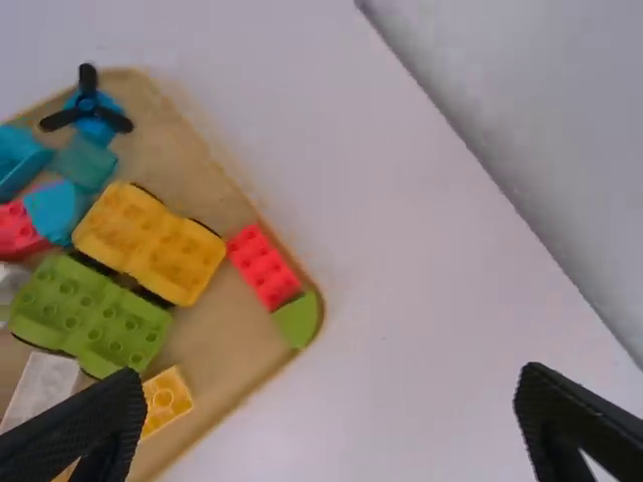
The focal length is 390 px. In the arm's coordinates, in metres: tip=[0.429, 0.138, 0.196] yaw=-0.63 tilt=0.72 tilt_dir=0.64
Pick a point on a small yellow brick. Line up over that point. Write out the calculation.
Small yellow brick: at (167, 400)
Going straight down, the gripper lands at: (261, 351)
Error right in the picture ≈ -0.064 m
Error up in the picture ≈ -0.031 m
Picture right, in the arm's axes = (cos(yaw), sin(yaw)) = (cos(-0.63), sin(-0.63)) = (0.808, -0.589)
Picture up, in the arm's axes = (-sin(yaw), cos(yaw)) = (0.589, 0.808)
Move = error right * picture right + error up * picture up = -0.064 * (0.808, -0.589) + (-0.031) * (0.589, 0.808) = (-0.070, 0.013) m
Goal = tip + move = (0.429, 0.138) + (-0.070, 0.013) = (0.359, 0.151) m
Length of the move = sqrt((-0.070)^2 + 0.013^2) = 0.071 m
Lined up before the move (within 0.02 m)? 0.071 >= 0.02, so no
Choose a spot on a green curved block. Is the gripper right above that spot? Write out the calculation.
Green curved block: at (297, 318)
Going straight down, the gripper lands at: (261, 351)
Error right in the picture ≈ 0.023 m
Error up in the picture ≈ 0.024 m
Picture right, in the arm's axes = (cos(yaw), sin(yaw)) = (cos(-0.63), sin(-0.63)) = (0.808, -0.589)
Picture up, in the arm's axes = (-sin(yaw), cos(yaw)) = (0.589, 0.808)
Move = error right * picture right + error up * picture up = 0.023 * (0.808, -0.589) + 0.024 * (0.589, 0.808) = (0.033, 0.006) m
Goal = tip + move = (0.429, 0.138) + (0.033, 0.006) = (0.462, 0.144) m
Length of the move = sqrt(0.033^2 + 0.006^2) = 0.034 m
Lined up (within 0.02 m)? 0.034 >= 0.02, so no
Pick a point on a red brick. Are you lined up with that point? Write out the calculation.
Red brick: at (263, 267)
Going straight down, the gripper lands at: (261, 351)
Error right in the picture ≈ -0.002 m
Error up in the picture ≈ 0.063 m
Picture right, in the arm's axes = (cos(yaw), sin(yaw)) = (cos(-0.63), sin(-0.63)) = (0.808, -0.589)
Picture up, in the arm's axes = (-sin(yaw), cos(yaw)) = (0.589, 0.808)
Move = error right * picture right + error up * picture up = -0.002 * (0.808, -0.589) + 0.063 * (0.589, 0.808) = (0.035, 0.052) m
Goal = tip + move = (0.429, 0.138) + (0.035, 0.052) = (0.464, 0.190) m
Length of the move = sqrt(0.035^2 + 0.052^2) = 0.063 m
Lined up (within 0.02 m)? 0.063 >= 0.02, so no
